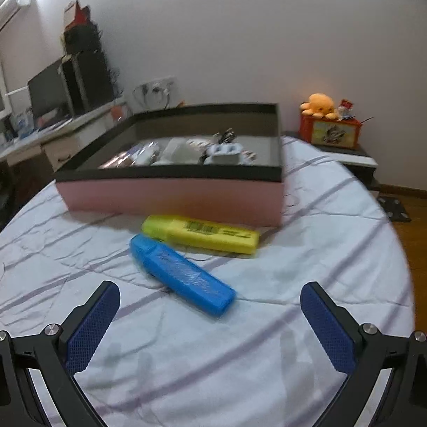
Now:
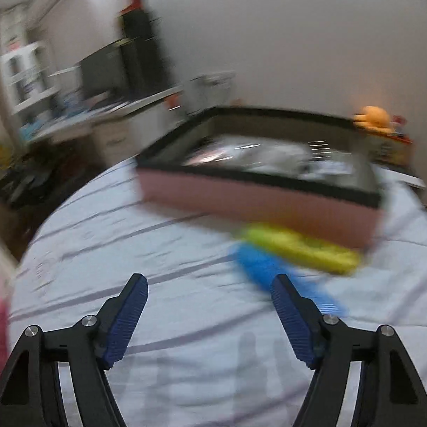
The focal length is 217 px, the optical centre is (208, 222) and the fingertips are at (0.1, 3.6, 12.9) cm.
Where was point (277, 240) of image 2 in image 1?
[172, 227]
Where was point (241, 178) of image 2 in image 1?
[146, 174]
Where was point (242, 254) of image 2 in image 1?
[136, 245]
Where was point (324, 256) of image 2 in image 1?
[218, 238]
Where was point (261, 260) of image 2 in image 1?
[151, 248]
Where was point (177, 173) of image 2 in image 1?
[90, 180]
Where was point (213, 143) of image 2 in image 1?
[131, 148]
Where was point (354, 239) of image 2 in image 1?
[265, 218]
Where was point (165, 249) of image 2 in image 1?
[80, 250]
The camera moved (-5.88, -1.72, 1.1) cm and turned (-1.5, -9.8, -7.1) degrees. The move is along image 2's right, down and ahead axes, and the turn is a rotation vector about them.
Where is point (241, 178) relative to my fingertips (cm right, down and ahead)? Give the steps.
Match in image 1: (146, 174)
Lens distortion: too large to triangulate
Depth ~ 19.2 cm
Right of the camera = (x - centre x) * depth / focal length = (241 - 208) * 19.2 / 217 = 2.9 cm
Down from the camera = (y - centre y) * depth / focal length = (178 - 222) * 19.2 / 217 = -3.9 cm
From the fingertips = (right, down, depth) - fingertips = (2.9, -3.9, 19.2) - (0.1, 3.6, 12.9) = (2.8, -7.5, 6.3) cm
Would closing now pinch that exact spot? no
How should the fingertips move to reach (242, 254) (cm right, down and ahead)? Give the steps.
Match in image 1: (136, 245)
Lens distortion: small
Corrected for the turn = (136, 245) rotated by (1.5, 9.8, 7.1) degrees = (174, 232)
Disparity in x = 174 - 242 = -68 px
Pixels from centre = 174 - 208 = -34 px
Depth = (focal length * move right - pixels from centre * move ahead) / disparity = (217 * (-5.88) - (-34) * 1.1) / (-68) = (-1275.96 - (-37.4)) / (-68) = -1238.56 / (-68) = 18.2 cm
Right of the camera = (x - centre x) * depth / focal length = (242 - 208) * 18.2 / 217 = 2.9 cm
Down from the camera = (y - centre y) * depth / focal length = (254 - 222) * 18.2 / 217 = 2.7 cm
From the fingertips = (right, down, depth) - fingertips = (2.9, 2.7, 18.2) - (0.1, 3.6, 12.9) = (2.8, -0.9, 5.3) cm
Would closing now pinch that exact spot? no
